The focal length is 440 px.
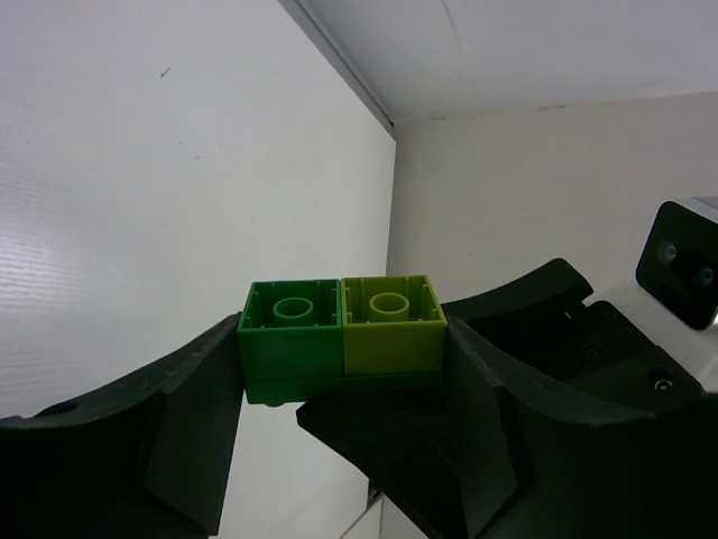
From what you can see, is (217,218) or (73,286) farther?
(217,218)

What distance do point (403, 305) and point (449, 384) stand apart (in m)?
0.030

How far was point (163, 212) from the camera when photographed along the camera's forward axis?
34.2 cm

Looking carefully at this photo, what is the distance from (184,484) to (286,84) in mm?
479

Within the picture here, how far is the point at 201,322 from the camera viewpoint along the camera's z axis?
388 mm

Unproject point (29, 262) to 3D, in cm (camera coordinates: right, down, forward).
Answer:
(-19.4, -0.5, 25.4)

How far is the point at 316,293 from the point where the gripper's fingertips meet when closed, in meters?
0.015

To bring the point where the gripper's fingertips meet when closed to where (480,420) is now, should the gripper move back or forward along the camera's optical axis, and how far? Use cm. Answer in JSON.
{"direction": "back", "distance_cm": 5.4}

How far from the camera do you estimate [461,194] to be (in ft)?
2.810

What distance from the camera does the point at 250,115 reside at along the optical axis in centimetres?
43.7

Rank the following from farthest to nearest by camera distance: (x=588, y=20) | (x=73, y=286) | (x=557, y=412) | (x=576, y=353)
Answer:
(x=588, y=20) > (x=73, y=286) > (x=576, y=353) > (x=557, y=412)

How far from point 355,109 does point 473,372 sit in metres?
0.635

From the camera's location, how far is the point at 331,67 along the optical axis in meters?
0.595

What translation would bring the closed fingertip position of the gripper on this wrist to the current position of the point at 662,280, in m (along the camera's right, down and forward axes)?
(0.133, -0.014, 0.034)

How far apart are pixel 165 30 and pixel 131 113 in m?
0.077

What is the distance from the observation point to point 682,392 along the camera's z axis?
13.4cm

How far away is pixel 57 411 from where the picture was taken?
0.237 feet

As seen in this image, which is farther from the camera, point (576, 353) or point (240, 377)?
point (576, 353)

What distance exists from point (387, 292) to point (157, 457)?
9.3 cm

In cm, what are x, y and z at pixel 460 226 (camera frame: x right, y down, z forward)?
(18.8, -8.5, 85.1)

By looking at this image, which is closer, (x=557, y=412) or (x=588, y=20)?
(x=557, y=412)

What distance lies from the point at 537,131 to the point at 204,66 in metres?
0.642

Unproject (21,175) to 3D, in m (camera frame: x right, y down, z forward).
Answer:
(-0.194, -0.054, 0.248)

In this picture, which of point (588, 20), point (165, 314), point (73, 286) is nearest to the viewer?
point (73, 286)

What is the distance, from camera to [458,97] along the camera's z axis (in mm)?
802

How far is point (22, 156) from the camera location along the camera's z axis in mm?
248

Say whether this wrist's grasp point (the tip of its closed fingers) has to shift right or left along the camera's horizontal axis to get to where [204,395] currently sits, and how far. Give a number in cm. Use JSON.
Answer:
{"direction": "left", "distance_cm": 3.1}
